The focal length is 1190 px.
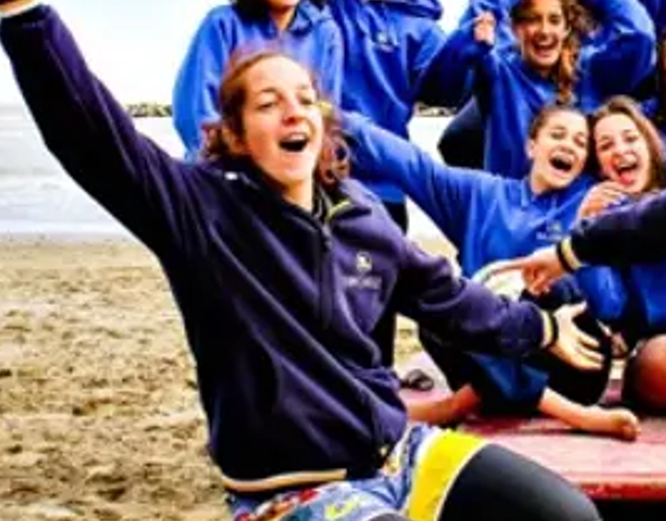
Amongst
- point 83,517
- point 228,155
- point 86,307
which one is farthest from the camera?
point 86,307

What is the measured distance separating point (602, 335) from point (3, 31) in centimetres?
241

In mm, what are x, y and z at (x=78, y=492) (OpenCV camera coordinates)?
(-1083, 1001, 5401)

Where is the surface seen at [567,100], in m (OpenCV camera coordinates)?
(1.07, -0.73, 5.36)

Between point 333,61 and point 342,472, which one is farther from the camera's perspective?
point 333,61

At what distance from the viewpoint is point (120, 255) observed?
1389cm

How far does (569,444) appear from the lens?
3.97 m

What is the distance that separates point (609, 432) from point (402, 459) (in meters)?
1.14

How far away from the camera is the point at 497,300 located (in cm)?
354

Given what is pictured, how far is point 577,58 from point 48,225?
12.8 m

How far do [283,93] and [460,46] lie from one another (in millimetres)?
2745

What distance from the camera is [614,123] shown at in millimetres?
4587

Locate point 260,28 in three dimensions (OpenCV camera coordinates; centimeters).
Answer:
(-32, -106, 550)

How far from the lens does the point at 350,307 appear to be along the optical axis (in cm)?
321

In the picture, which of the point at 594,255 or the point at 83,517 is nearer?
the point at 594,255

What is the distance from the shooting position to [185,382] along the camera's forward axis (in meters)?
7.51

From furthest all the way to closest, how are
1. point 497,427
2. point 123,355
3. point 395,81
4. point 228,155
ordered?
1. point 123,355
2. point 395,81
3. point 497,427
4. point 228,155

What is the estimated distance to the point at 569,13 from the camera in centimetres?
542

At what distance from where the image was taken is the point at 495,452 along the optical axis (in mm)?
3203

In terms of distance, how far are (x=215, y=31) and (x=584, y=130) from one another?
1.77 meters

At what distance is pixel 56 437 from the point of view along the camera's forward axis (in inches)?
247

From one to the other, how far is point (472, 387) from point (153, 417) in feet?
8.96
